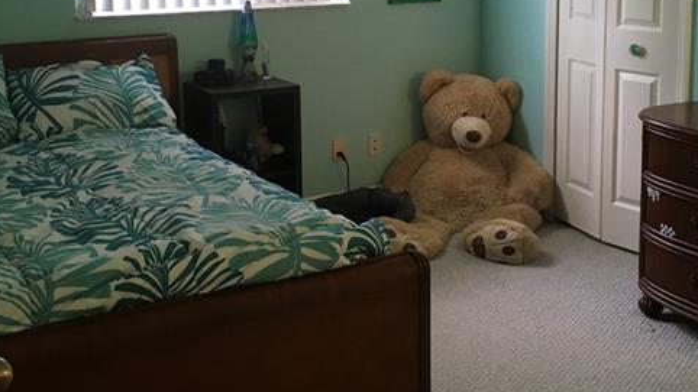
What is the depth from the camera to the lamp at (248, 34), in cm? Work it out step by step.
Edges: (247, 0), (247, 78)
True size across the view ≈ 35.4 cm
Size in pixels = 78 - 0 = 78 px
Focal length ≈ 930 px
Distance from the camera = focal length · true size / size in pixels = 930 · 35.4 / 78 = 422.1 cm
